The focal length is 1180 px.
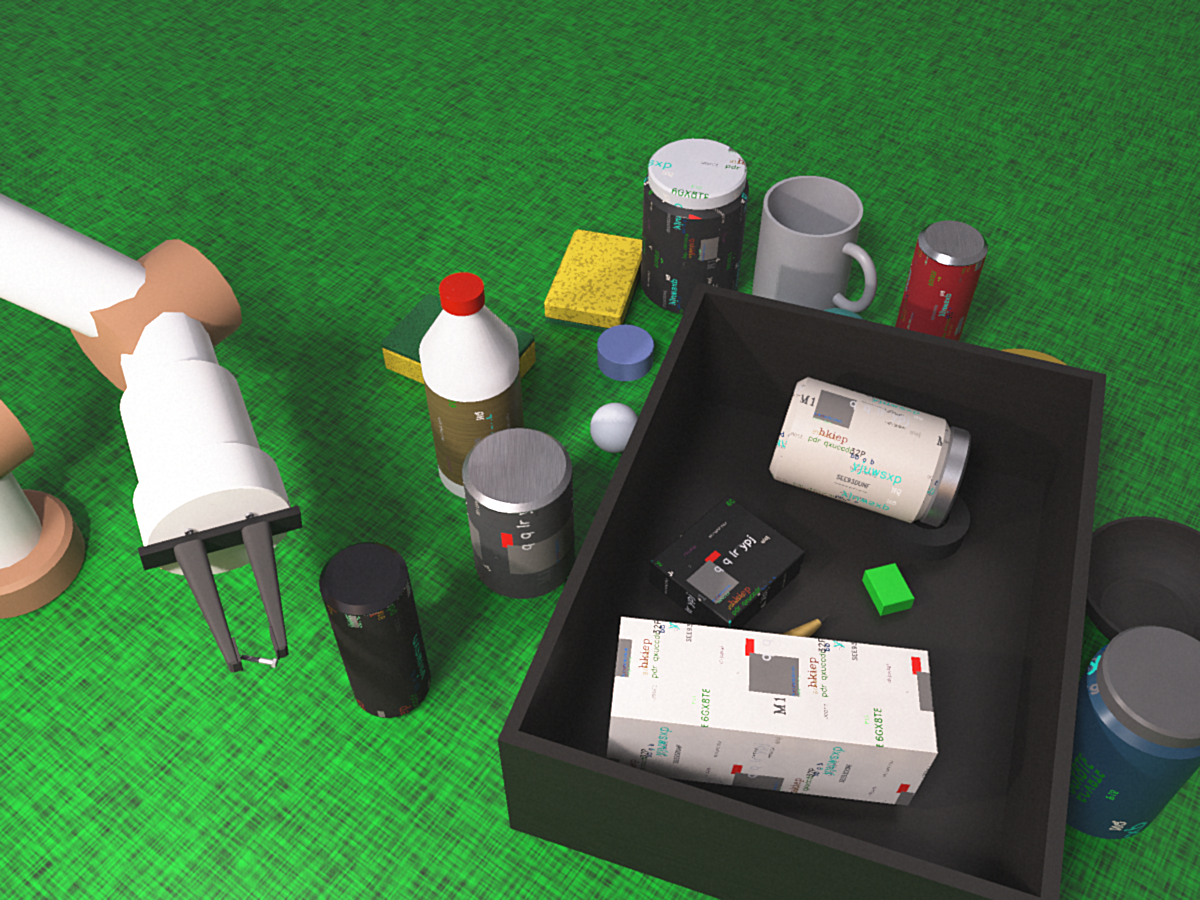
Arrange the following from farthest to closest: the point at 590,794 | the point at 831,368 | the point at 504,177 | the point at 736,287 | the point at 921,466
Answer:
1. the point at 504,177
2. the point at 736,287
3. the point at 831,368
4. the point at 921,466
5. the point at 590,794

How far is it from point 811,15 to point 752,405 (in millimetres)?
644

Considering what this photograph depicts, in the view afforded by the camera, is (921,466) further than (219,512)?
Yes

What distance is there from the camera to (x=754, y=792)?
29.63 inches

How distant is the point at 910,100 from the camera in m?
1.266

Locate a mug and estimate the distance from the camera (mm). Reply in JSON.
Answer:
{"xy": [807, 256], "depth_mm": 978}

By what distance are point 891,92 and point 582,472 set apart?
62.6 centimetres

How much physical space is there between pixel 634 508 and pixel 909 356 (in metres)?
0.235

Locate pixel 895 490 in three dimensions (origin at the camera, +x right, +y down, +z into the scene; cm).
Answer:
(20.6, 2.8, 82.1)

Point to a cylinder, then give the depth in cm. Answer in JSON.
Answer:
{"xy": [625, 352], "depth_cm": 98.6}

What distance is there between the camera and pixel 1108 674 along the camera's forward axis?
65.8cm

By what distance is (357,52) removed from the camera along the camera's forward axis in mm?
1330

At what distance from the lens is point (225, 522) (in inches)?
26.54

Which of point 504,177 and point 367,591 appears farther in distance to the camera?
point 504,177

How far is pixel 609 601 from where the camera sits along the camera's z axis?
0.826m

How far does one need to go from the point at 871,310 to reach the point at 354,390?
45.8 cm

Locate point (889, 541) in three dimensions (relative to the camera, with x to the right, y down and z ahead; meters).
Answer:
(0.216, 0.068, 0.879)

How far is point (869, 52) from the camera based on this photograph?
1.328m

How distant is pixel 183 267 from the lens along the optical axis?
0.755 metres
